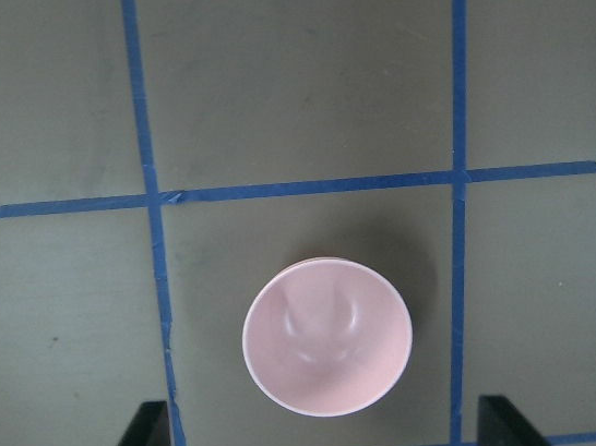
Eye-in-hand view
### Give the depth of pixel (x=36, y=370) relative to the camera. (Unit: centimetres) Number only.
40.8

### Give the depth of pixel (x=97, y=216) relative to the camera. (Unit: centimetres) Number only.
38.4

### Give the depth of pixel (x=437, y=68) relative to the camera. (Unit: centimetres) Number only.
37.2

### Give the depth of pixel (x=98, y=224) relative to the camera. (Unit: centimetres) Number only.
38.5

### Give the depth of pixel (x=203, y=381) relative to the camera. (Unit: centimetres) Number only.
41.7

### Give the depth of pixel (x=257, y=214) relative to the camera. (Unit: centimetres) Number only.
39.0

